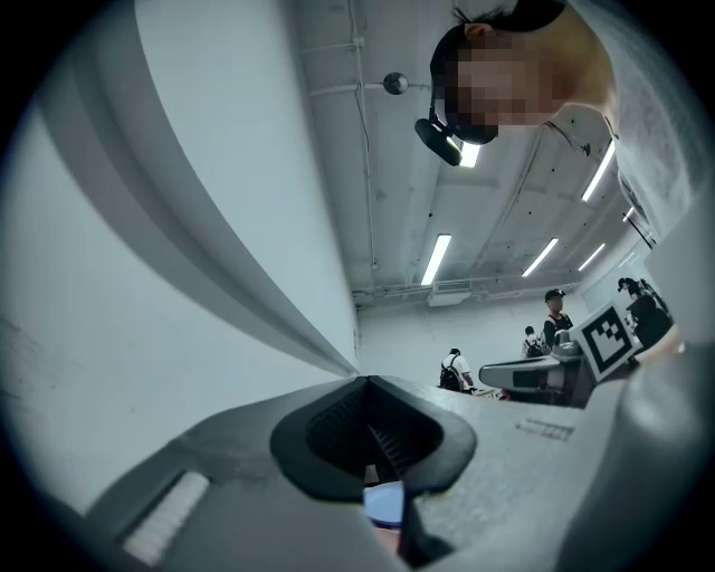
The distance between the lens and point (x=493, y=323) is 3610 millimeters.
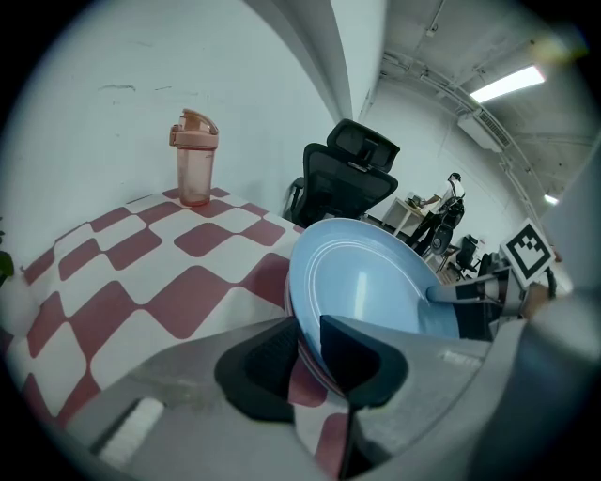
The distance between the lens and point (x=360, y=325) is 76 millimeters.
